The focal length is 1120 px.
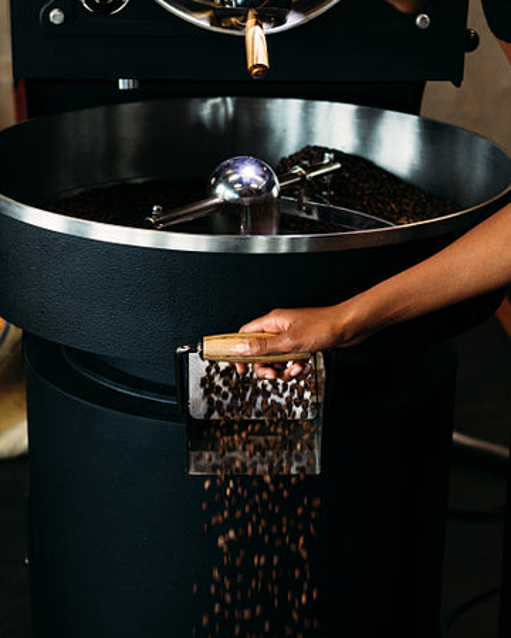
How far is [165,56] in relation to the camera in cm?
145

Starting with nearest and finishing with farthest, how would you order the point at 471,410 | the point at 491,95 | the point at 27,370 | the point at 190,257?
the point at 190,257, the point at 27,370, the point at 471,410, the point at 491,95

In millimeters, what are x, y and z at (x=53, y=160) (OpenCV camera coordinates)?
(-278, -218, 1536)

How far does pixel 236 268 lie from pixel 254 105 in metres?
0.54

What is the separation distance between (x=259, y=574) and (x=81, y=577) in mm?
231

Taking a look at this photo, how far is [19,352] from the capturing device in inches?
100

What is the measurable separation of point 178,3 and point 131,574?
71 centimetres

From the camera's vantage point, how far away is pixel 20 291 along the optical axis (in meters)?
1.23

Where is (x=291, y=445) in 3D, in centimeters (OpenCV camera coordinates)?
(4, 14, 120)

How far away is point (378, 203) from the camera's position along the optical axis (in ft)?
4.87

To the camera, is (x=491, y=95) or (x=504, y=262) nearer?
(x=504, y=262)

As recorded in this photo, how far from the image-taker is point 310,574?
130 centimetres

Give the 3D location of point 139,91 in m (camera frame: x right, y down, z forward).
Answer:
(-0.17, -0.33, 1.61)

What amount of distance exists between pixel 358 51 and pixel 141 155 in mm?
359

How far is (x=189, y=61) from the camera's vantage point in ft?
4.76

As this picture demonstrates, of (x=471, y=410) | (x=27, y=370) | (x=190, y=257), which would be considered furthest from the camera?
(x=471, y=410)

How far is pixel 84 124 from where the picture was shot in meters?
1.55

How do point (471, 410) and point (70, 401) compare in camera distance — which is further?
point (471, 410)

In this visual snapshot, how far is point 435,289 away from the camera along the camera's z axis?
1.18 meters

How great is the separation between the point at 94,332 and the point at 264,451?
0.73ft

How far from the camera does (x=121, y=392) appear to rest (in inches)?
50.9

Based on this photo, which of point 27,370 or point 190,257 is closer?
point 190,257

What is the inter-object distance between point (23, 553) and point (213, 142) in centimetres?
94
